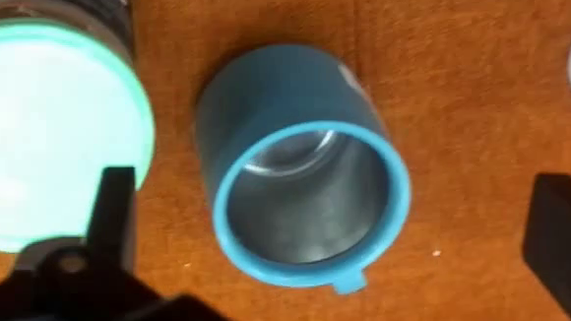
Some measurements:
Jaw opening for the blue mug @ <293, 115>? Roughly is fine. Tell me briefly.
About 8 cm across.
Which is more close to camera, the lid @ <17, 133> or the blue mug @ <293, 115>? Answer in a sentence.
It's the lid.
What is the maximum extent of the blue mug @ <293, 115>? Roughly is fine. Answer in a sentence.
My estimate is 11 cm.
